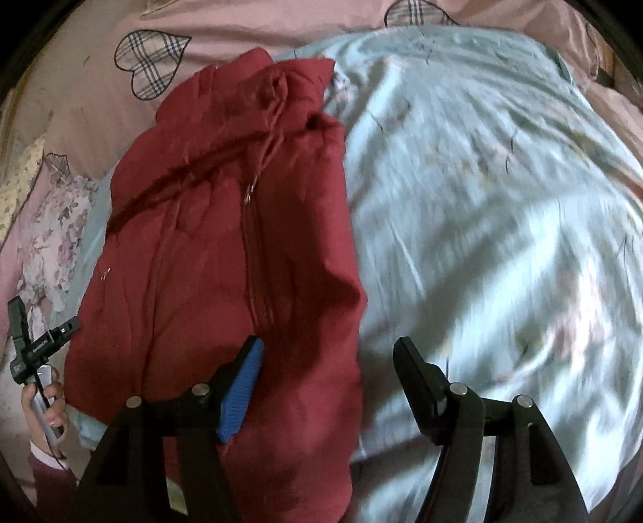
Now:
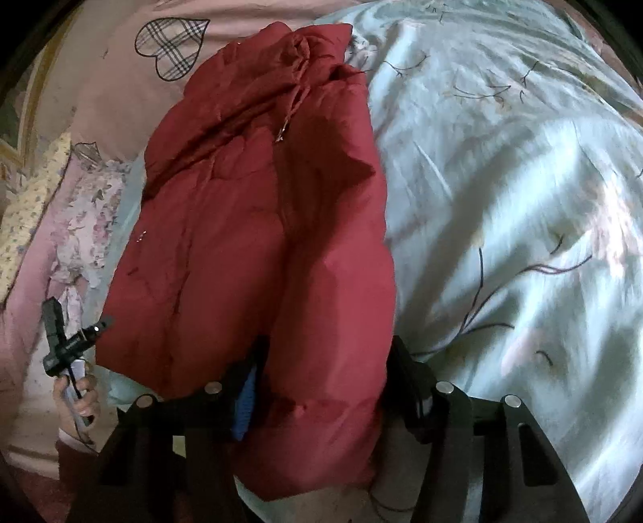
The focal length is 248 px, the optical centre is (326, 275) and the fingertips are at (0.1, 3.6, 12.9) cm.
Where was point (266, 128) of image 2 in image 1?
[235, 181]
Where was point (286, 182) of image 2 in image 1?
[256, 260]
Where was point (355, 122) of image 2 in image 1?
[332, 202]
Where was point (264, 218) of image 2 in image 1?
[233, 302]
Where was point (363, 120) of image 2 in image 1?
[339, 200]
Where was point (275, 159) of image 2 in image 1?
[243, 224]
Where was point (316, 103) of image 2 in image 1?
[290, 163]
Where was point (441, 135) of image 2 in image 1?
[419, 216]
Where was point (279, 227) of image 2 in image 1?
[249, 319]
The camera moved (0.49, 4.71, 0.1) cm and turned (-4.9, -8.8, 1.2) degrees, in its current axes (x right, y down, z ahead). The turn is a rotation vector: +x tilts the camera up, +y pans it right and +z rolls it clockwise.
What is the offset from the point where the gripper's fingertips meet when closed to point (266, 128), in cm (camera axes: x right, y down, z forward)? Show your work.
Same point in image 1: (235, 181)
Lens distortion: too large to triangulate
Depth by eye ≈ 24.0 cm
Right of the camera ≈ -6.7 cm
Down from the camera ≈ -16.6 cm
From the fingertips = (right, down, depth) - fingertips = (-6.7, -16.6, 24.0) - (0.1, 3.6, 12.9) = (-6.8, -20.2, 11.1) cm
Would the fingertips close on that exact spot? no
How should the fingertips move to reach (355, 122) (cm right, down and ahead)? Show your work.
Same point in image 1: (332, 202)
Lens distortion: too large to triangulate
Depth by eye ≈ 14.3 cm
Right of the camera ≈ 2.0 cm
Down from the camera ≈ -10.3 cm
From the fingertips = (right, down, depth) - fingertips = (2.0, -10.3, 14.3) - (0.1, 3.6, 12.9) = (1.9, -13.9, 1.4) cm
Would the fingertips close on that exact spot? no
